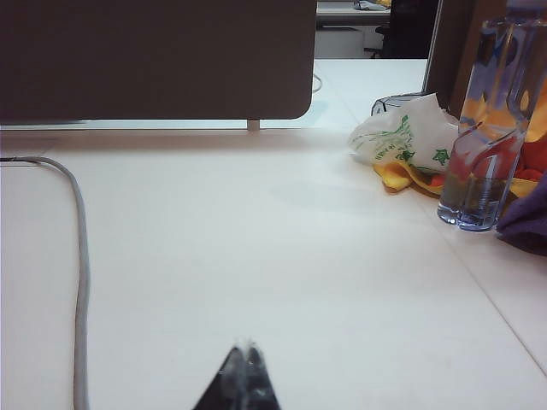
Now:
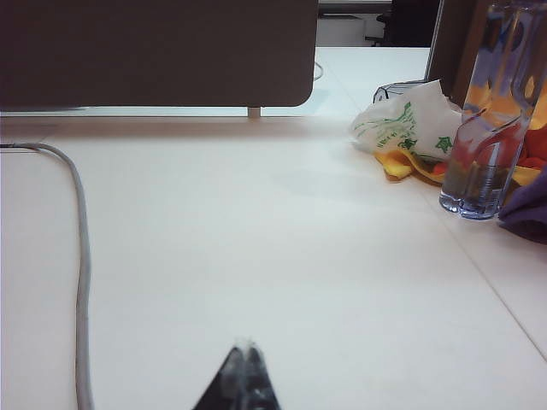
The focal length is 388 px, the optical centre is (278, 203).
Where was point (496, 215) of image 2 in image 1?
[494, 227]
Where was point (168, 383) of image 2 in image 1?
[166, 398]
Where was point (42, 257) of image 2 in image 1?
[41, 271]
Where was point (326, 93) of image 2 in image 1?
[325, 106]
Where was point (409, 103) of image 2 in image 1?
[407, 116]
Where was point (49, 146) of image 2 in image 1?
[50, 159]
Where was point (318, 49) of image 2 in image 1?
[317, 61]
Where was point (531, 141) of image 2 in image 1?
[527, 153]
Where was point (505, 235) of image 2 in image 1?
[503, 247]
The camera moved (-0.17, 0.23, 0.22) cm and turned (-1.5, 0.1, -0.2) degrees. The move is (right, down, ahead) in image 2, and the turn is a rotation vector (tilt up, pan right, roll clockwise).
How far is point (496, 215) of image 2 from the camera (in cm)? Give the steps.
Same point in image 1: (494, 227)
Lens distortion: small
Without the rotation = (494, 227) rotated by (1.5, -0.1, 0.2) degrees = (493, 218)
Disparity in x = 493 − 496 = -3 px, too small to triangulate
Depth ≈ 42.0 cm
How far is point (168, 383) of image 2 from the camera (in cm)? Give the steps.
Same point in image 1: (166, 398)
Lens distortion: small
Without the rotation = (166, 398) rotated by (1.5, -0.1, 0.2) degrees = (166, 385)
Disparity in x = 166 − 168 = -2 px, too small to triangulate
Depth ≈ 24.9 cm
